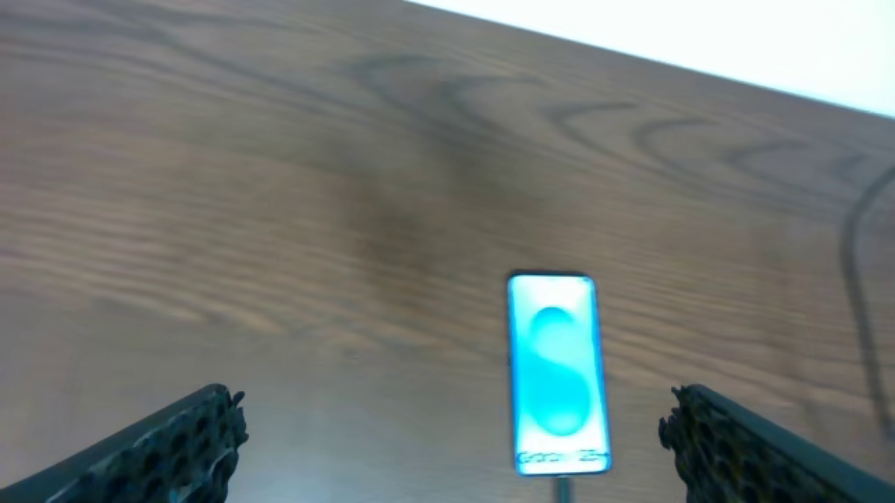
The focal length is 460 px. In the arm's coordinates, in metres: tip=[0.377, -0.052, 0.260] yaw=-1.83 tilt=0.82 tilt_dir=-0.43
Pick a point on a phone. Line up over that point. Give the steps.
Phone: at (561, 411)
Spot straight below the gripper: (383, 413)
Gap right in the picture ≈ 0.137 m
Gap up in the picture ≈ 0.002 m
Picture right, in the arm's axes = (cos(yaw), sin(yaw)) = (cos(-1.83), sin(-1.83)) = (-0.256, -0.967)
Picture up, in the arm's axes = (-sin(yaw), cos(yaw)) = (0.967, -0.256)
Move = gap right × picture right + gap up × picture up = 0.137 × (-0.256, -0.967) + 0.002 × (0.967, -0.256) = (-0.033, -0.133) m
Goal = tip + move = (0.377, -0.052) + (-0.033, -0.133) = (0.344, -0.185) m
Distance to move = √((-0.033)² + (-0.133)²) = 0.137 m
Lined up already (within 0.02 m)? 0.137 ≥ 0.02, so no
